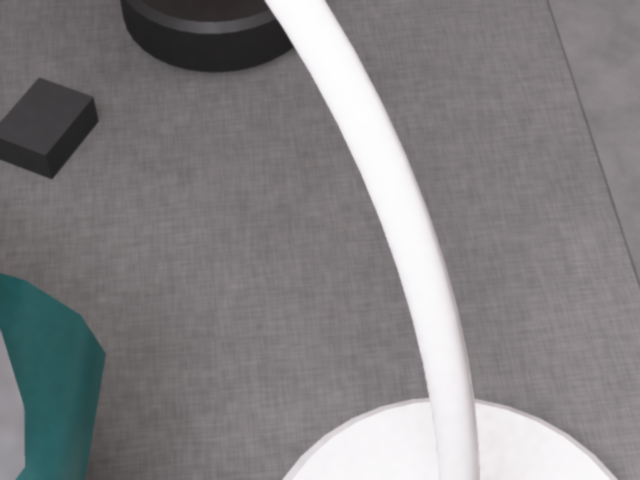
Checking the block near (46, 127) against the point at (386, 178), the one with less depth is the point at (386, 178).
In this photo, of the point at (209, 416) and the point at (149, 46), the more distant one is the point at (149, 46).
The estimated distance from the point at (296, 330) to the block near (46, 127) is 6.4 inches.
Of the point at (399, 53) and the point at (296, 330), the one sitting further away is the point at (399, 53).
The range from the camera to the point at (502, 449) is 20.1 inches.
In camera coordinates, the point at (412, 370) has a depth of 21.8 inches.
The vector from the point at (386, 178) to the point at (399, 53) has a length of 13.2 inches.
